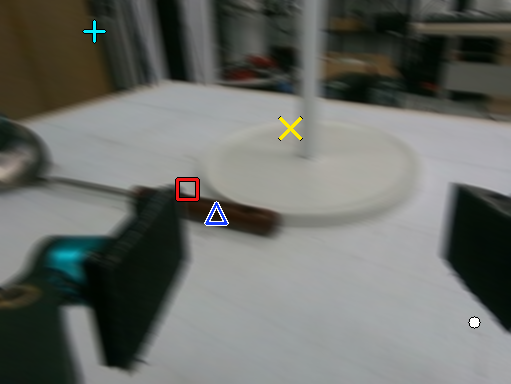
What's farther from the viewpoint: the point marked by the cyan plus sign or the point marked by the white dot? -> the point marked by the cyan plus sign
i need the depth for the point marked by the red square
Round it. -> 32 centimetres
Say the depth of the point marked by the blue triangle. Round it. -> 26 centimetres
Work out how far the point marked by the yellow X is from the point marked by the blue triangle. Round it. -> 19 centimetres
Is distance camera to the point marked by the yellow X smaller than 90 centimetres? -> yes
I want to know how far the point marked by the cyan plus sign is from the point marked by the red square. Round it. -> 200 centimetres
